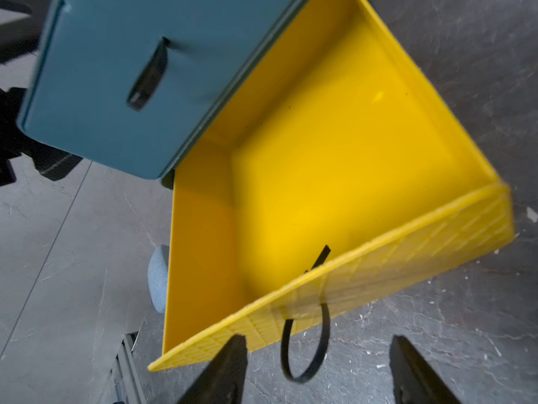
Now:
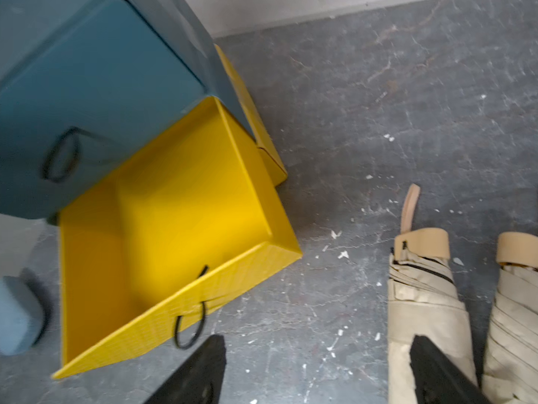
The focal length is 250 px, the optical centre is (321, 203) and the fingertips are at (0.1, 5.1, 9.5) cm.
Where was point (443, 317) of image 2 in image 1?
out of view
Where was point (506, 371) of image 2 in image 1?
out of view
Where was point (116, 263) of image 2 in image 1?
[225, 237]
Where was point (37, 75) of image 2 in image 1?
out of view
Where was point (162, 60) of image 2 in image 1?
out of view
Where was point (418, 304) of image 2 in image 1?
out of view
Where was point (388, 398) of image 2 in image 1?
out of view
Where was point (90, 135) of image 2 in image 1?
[180, 48]
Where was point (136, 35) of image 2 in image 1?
out of view
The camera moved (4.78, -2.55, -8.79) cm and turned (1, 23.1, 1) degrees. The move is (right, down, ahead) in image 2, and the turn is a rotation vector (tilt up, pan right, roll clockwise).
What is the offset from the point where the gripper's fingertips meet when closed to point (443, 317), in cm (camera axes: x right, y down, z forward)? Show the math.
Same point in image 1: out of view, so can't triangulate
Depth: about 19.0 cm
Right of the camera: about 9.3 cm
Down from the camera: about 8.1 cm
From the fingertips = (right, down, depth) - fingertips = (9.3, 8.1, 19.0) - (0.1, 5.1, 9.5) = (9.2, 3.0, 9.5) cm
Between the fingers? no
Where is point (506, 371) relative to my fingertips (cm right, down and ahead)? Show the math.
Same point in image 1: out of view, so can't triangulate
Depth: about 17.4 cm
Right of the camera: about 13.0 cm
Down from the camera: about 10.9 cm
From the fingertips = (right, down, depth) - fingertips = (13.0, 10.9, 17.4) - (0.1, 5.1, 9.5) = (12.9, 5.8, 7.9) cm
Between the fingers? no
